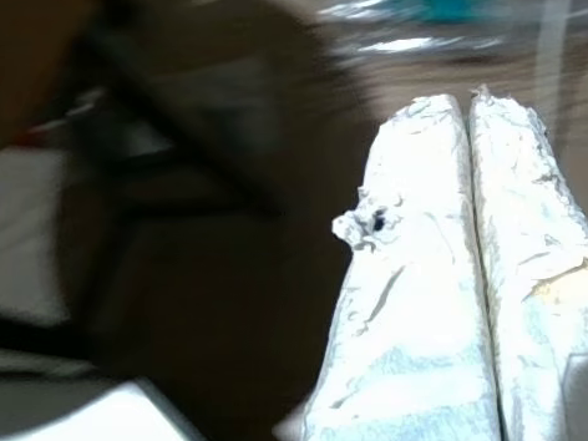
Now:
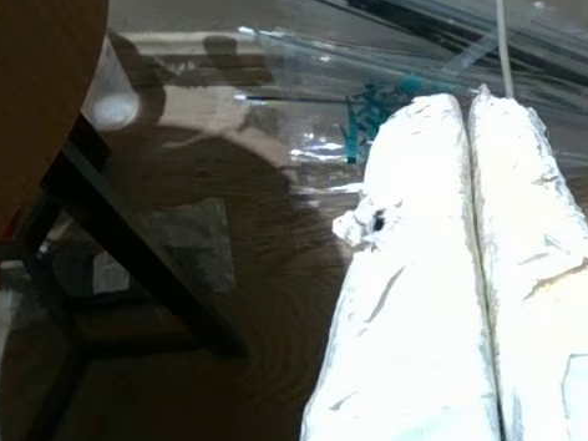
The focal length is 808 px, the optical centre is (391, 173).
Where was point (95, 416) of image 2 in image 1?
[142, 274]
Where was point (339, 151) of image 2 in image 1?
[381, 5]
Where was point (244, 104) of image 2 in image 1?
out of view
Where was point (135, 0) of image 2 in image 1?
out of view
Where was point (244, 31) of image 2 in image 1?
out of view
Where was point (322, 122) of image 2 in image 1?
out of view
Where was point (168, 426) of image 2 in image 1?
[214, 284]
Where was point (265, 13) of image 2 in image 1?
out of view
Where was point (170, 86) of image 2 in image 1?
out of view
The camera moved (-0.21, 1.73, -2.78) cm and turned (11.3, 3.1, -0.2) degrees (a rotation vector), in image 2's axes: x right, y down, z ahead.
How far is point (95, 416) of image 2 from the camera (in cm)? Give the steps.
In image 1: (142, 274)
Lens distortion: small
Corrected for the turn = (142, 274) rotated by (-11.3, -3.1, 0.2) degrees = (80, 445)
Parallax in y = 445 - 416 = 29 px
Pixels from centre = 445 - 173 = 272 px
Depth = (focal length × move down - pixels from centre × move ahead) / parallax = (808 × 1.73 - 272 × (-2.78)) / 29 = (1397.84 - (-756.16)) / 29 = 2154 / 29 = 74.3 cm
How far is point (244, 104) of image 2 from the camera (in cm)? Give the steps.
In image 1: out of view, so can't triangulate
Depth by eye ≈ 89.9 cm
